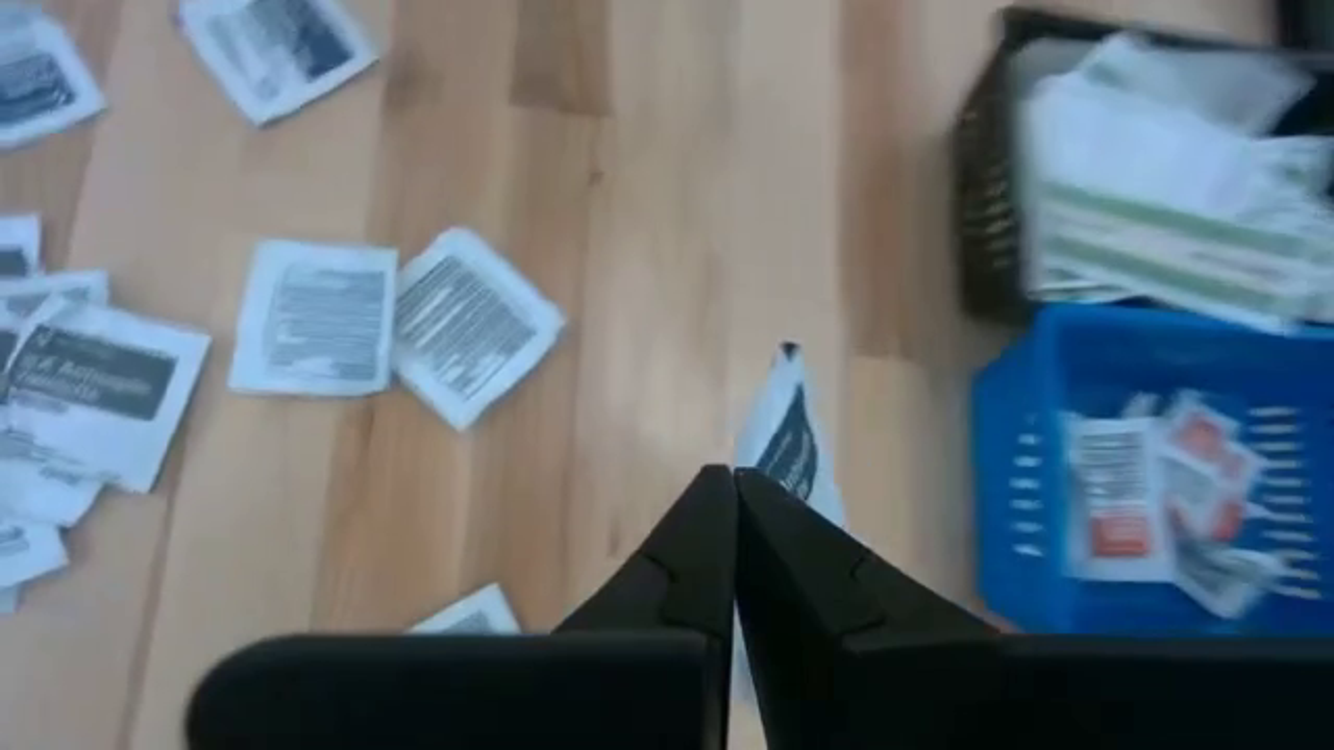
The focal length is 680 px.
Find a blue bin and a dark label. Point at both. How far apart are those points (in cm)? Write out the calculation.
Blue bin: at (1095, 355), depth ≈ 24.0 cm
Dark label: at (94, 373), depth ≈ 19.8 cm
Gap across the image ≈ 32.2 cm
Depth gap = 24.0 - 19.8 = 4.2 cm
Total distance = sqrt(gap across the image^2 + depth gap^2) = sqrt(32.2^2 + 4.2^2) = 32.5 cm
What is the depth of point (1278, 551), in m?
0.266
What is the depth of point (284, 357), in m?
0.218
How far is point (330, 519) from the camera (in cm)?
21.4
